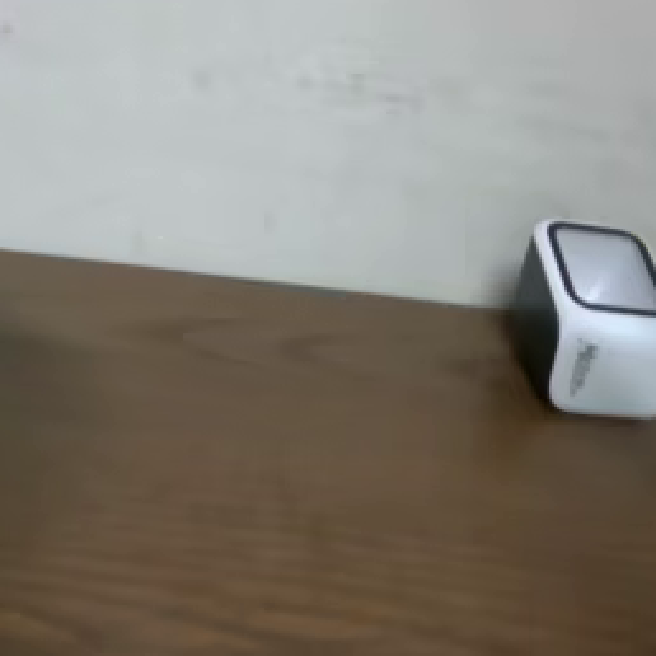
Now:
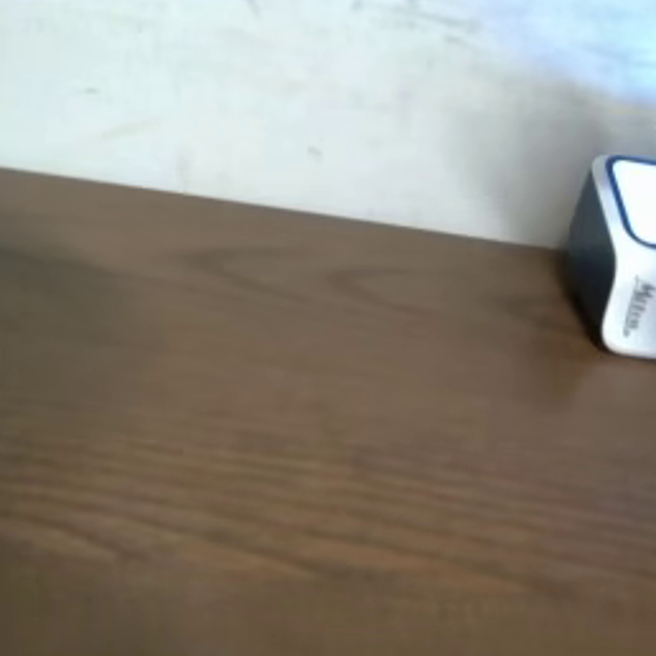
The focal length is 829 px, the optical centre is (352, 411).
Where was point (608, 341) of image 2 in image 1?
[556, 401]
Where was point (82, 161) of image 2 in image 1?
[38, 236]
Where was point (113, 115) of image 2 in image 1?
[68, 192]
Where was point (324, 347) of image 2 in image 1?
[278, 416]
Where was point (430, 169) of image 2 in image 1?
[380, 236]
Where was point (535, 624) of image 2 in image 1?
out of view
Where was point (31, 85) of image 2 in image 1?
out of view
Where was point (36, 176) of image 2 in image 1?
out of view
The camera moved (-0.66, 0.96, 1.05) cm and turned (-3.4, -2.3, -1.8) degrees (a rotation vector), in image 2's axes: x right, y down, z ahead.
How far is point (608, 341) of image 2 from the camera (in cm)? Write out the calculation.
Match in image 1: (556, 401)
Lens distortion: small
Corrected for the turn = (556, 401) rotated by (3.4, 2.3, 1.8) degrees = (593, 358)
Disparity in y = 358 - 341 = 17 px
Pixels from centre = 358 - 411 = -53 px
Depth = (focal length * move down - pixels from centre * move ahead) / disparity = (829 * 0.96 - (-53) * 1.05) / 17 = (795.84 - (-55.65)) / 17 = 851.49 / 17 = 50.1 cm
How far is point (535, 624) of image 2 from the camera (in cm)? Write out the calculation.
Match in image 1: out of view, so can't triangulate
Estimated depth: about 31.7 cm
